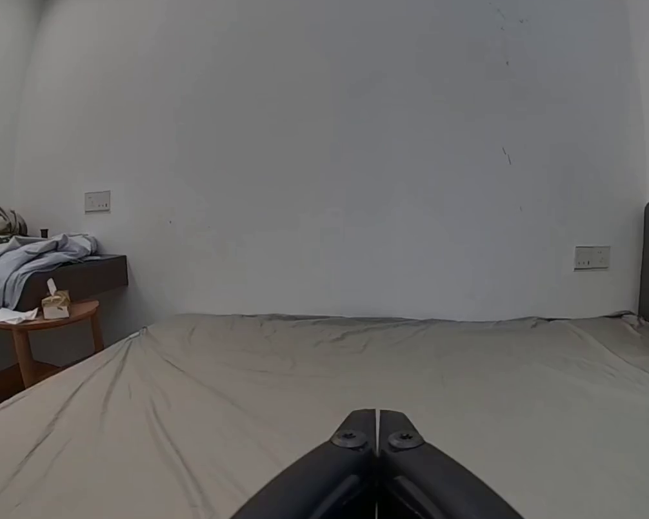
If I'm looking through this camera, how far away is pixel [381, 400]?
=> Around 78.3 centimetres.
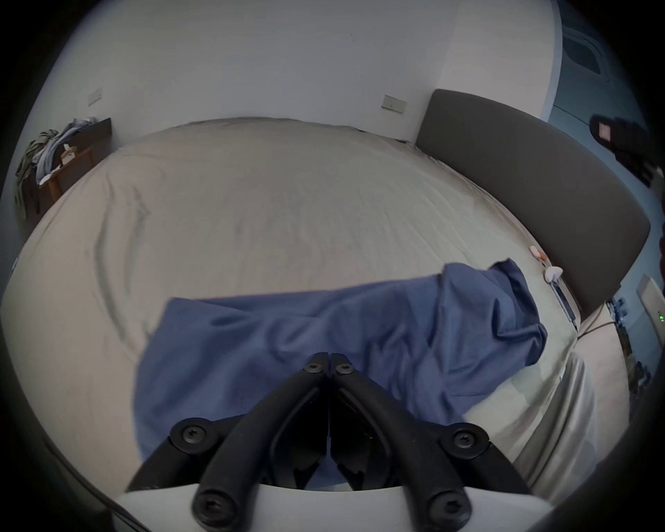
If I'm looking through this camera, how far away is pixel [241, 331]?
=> Around 14.4 centimetres.
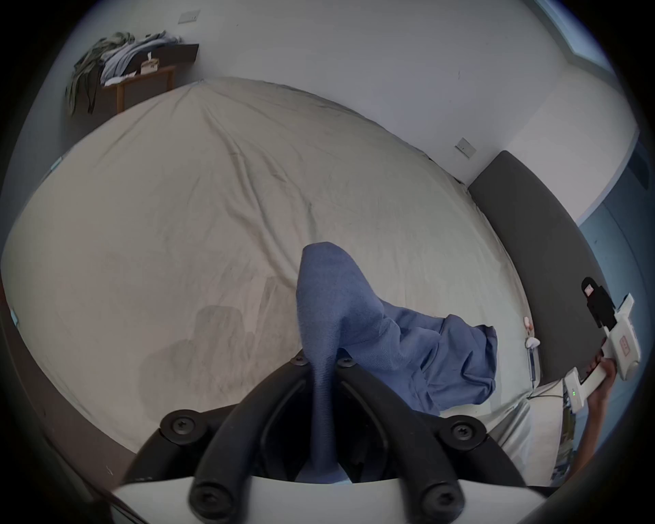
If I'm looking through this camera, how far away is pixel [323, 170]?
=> Around 41.7 centimetres.
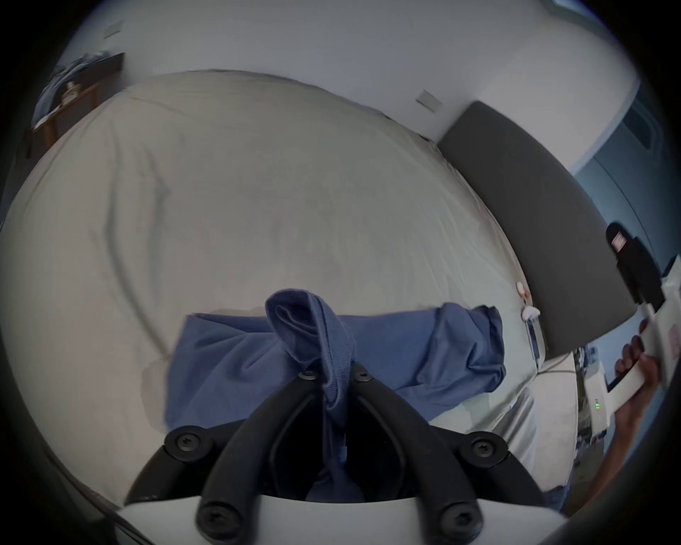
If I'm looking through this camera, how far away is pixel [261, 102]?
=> Around 45.9 centimetres.
